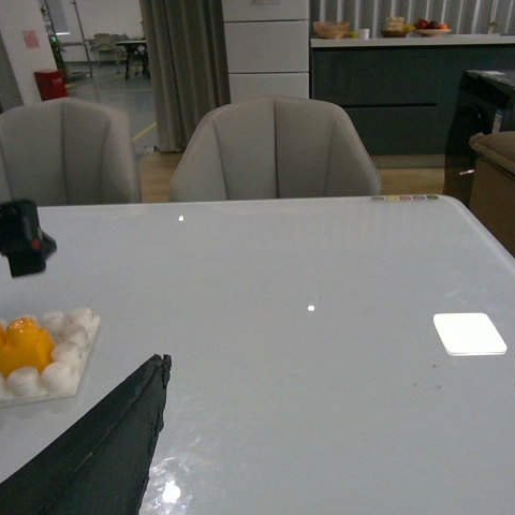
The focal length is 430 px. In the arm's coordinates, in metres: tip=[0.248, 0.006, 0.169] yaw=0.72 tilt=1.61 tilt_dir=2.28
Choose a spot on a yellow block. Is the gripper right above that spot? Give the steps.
Yellow block: at (2, 351)
Going straight down, the gripper lands: below the picture
Error right in the picture ≈ -0.303 m
Error up in the picture ≈ 0.258 m
Picture right, in the arm's axes = (cos(yaw), sin(yaw)) = (cos(0.72), sin(0.72)) = (0.752, 0.659)
Picture up, in the arm's axes = (-sin(yaw), cos(yaw)) = (-0.659, 0.752)
Move = error right * picture right + error up * picture up = -0.303 * (0.752, 0.659) + 0.258 * (-0.659, 0.752) = (-0.398, -0.006) m
New position = tip + move = (0.248, 0.006) + (-0.398, -0.006) = (-0.150, 0.000) m
Length of the move = sqrt((-0.398)^2 + (-0.006)^2) = 0.398 m
Lined up (within 0.02 m)? 0.398 >= 0.02, so no
